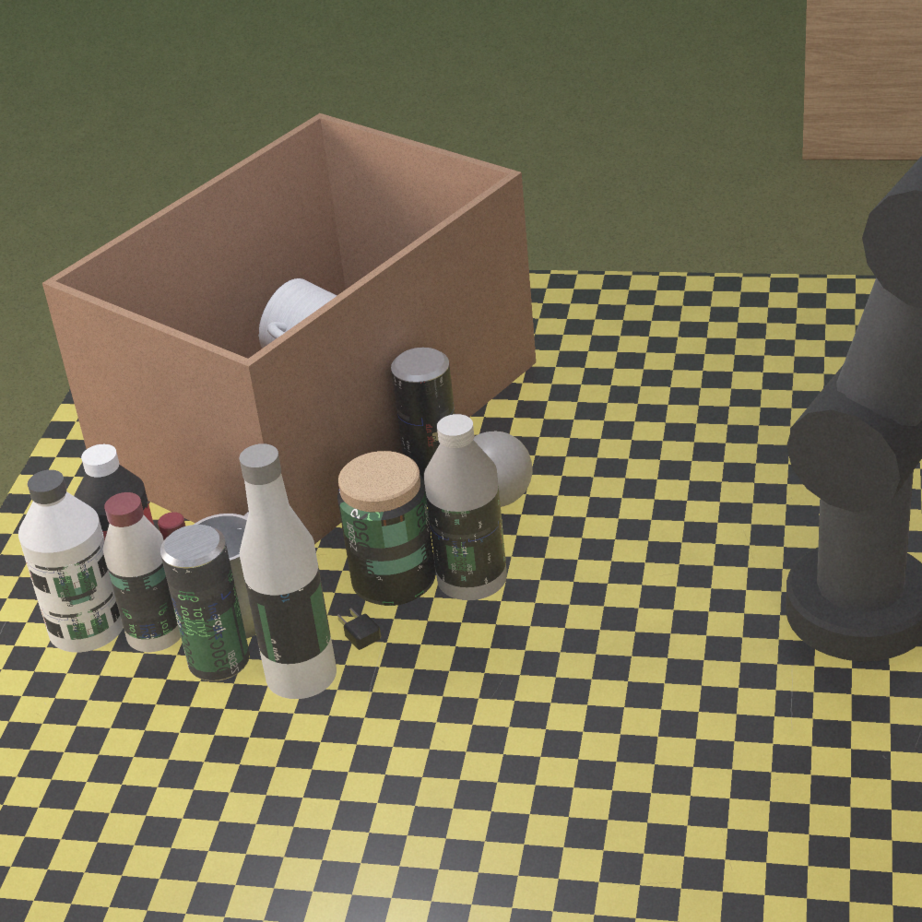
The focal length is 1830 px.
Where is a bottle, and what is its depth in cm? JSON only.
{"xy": [138, 575], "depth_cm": 152.8}
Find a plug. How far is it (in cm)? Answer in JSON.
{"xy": [360, 630], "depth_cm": 155.4}
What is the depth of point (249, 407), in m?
1.555
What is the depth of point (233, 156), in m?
3.696
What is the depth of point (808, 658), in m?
1.502
